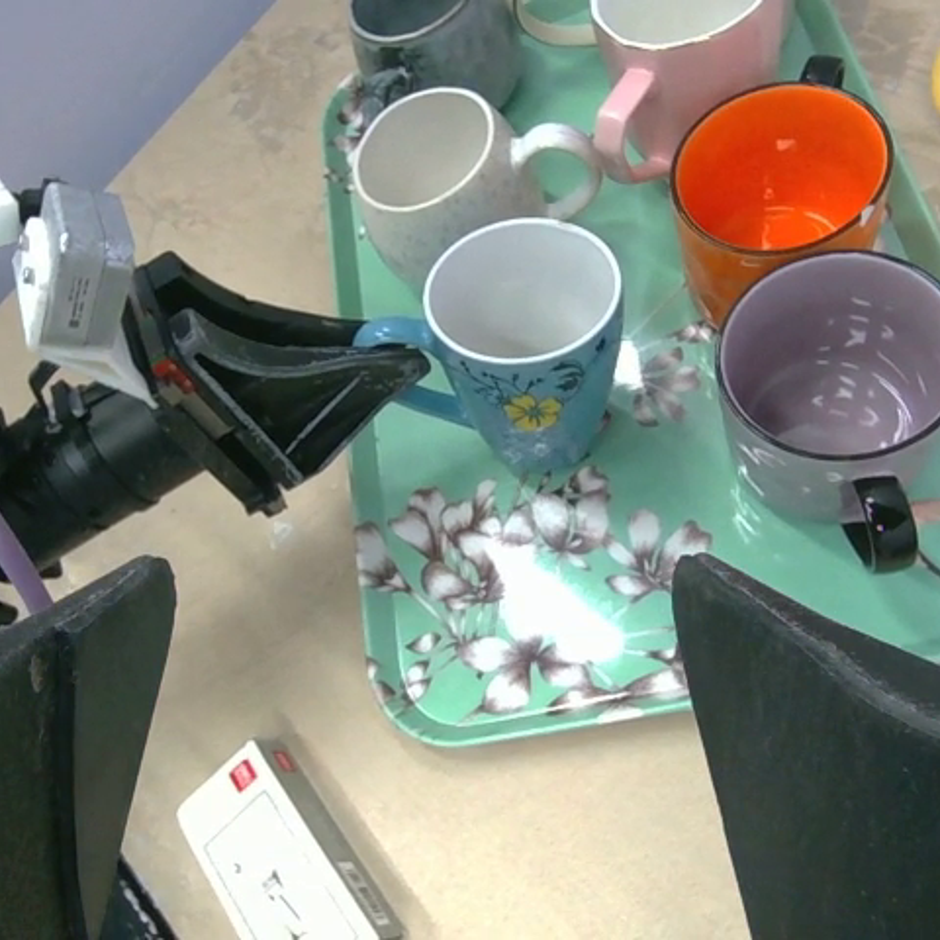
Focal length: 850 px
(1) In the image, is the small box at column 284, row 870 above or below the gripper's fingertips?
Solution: below
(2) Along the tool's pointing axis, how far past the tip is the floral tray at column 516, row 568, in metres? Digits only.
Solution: 0.149
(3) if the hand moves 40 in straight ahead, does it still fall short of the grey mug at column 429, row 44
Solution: no
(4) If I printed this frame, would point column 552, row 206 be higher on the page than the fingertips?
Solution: yes
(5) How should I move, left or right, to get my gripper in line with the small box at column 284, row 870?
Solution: left
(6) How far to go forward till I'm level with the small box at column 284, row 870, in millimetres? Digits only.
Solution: 20
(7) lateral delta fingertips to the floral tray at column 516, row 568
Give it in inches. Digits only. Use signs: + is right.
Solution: 1.7
